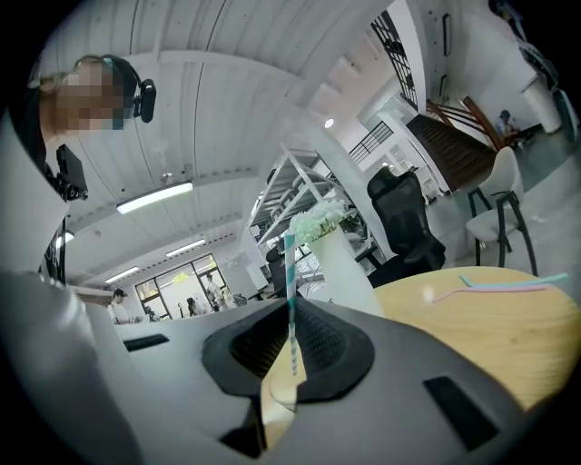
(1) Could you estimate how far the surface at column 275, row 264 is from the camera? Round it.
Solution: Approximately 1.9 meters.
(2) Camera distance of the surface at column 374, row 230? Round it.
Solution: Approximately 1.4 meters.
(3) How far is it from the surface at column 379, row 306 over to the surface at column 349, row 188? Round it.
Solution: Approximately 1.4 meters.
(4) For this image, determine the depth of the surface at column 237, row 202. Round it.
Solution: Approximately 3.7 meters.
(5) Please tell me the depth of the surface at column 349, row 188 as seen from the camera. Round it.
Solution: Approximately 1.4 meters.
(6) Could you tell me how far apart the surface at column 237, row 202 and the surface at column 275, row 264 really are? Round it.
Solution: Approximately 2.6 meters.
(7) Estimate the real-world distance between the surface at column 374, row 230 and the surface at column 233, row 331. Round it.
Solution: Approximately 1.6 meters.
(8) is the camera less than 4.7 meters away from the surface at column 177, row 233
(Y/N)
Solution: Y.
